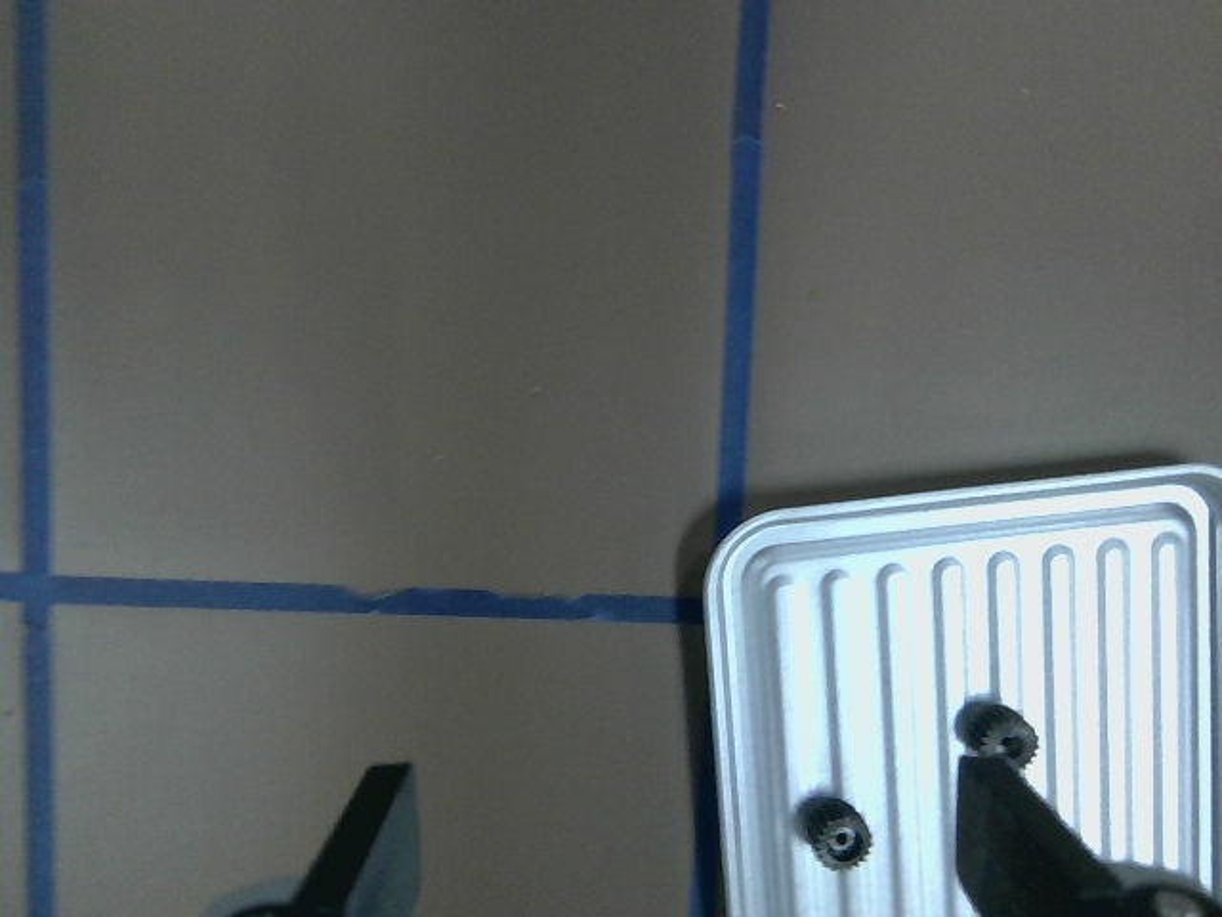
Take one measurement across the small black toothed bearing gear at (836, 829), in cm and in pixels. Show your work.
Physical size ≈ 2.1 cm
Edges: (812, 845), (861, 815)
Size in pixels = √((861 − 812)² + (845 − 815)²) = 57 px
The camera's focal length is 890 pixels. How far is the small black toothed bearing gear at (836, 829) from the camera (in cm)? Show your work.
Distance = focal length × physical size ÷ size in pixels = 890 × 2.1 ÷ 57 = 32.8 cm
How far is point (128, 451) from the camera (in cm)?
30.6
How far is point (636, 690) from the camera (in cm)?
32.4
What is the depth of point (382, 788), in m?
0.14
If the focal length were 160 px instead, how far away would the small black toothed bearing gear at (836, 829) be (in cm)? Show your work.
Distance = focal length × physical size ÷ size in pixels = 160 × 2.1 ÷ 57 = 5.9 cm
